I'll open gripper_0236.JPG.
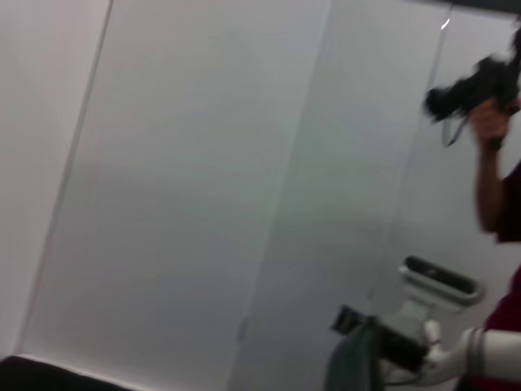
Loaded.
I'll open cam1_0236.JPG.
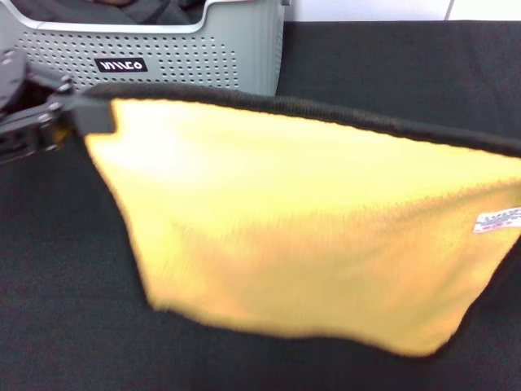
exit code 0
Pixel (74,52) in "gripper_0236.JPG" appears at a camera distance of 86.7 centimetres.
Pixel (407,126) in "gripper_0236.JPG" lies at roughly 96.4 centimetres from the camera.
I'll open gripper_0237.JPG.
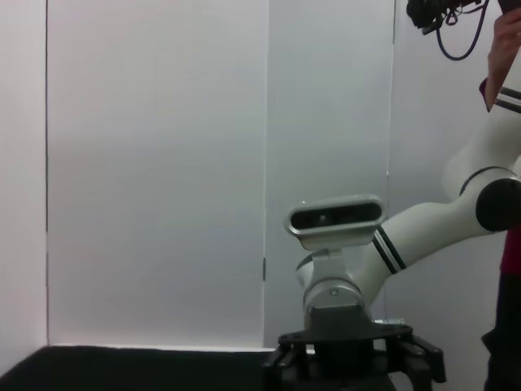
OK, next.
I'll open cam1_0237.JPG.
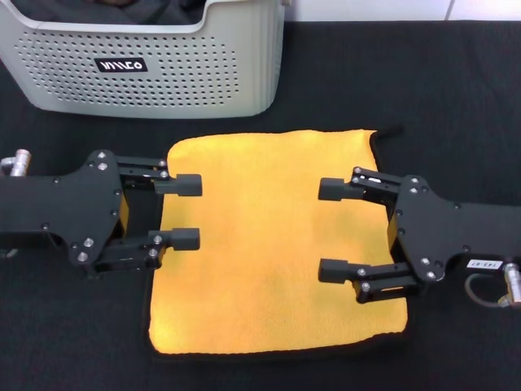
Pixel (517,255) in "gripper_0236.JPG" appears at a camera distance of 96.2 centimetres.
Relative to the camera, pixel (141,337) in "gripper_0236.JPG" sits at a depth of 90.3 centimetres.
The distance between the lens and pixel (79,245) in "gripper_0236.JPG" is 90.7 centimetres.
